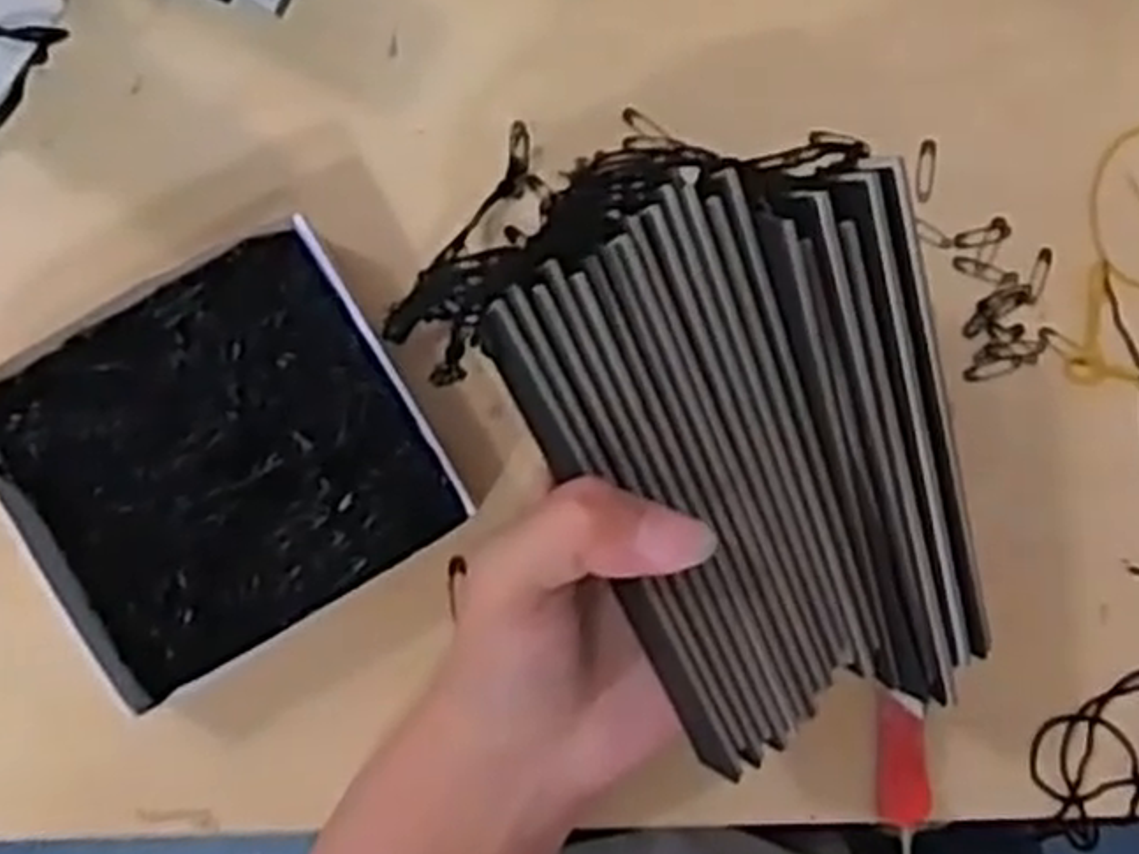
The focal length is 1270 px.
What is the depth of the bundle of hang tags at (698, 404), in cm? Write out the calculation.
Edge pixels: (715, 150), (715, 771)
Actual size ≈ 15.0 cm
Size in the image = 771 - 150 = 621 px
Depth = focal length · actual size / size in the image = 1270 · 15.0 / 621 = 30.7 cm
